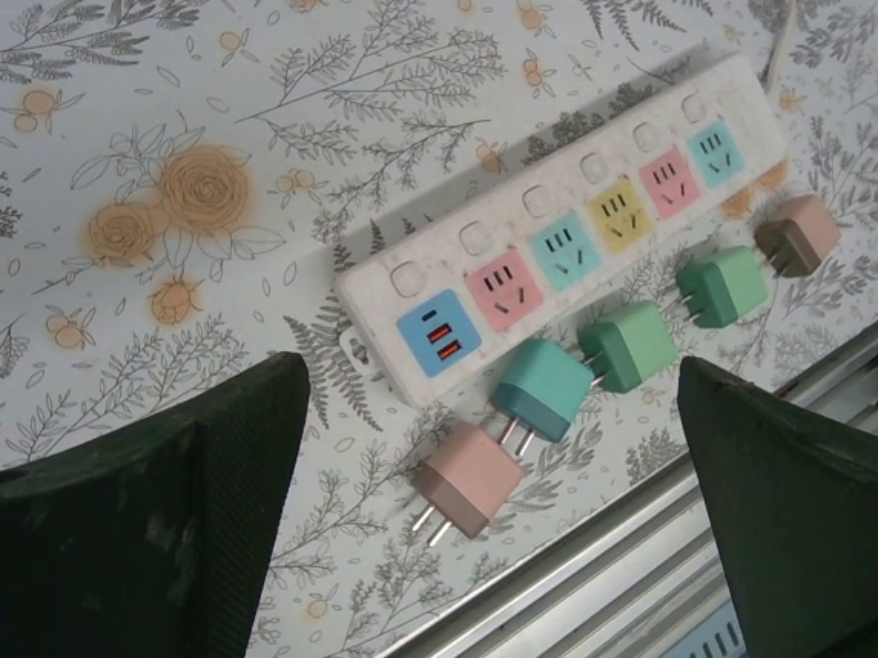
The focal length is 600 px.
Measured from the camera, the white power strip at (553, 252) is 32.8 centimetres away.
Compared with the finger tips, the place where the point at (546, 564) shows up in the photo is lower.
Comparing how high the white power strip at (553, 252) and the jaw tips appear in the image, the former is higher.
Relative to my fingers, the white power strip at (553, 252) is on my right.
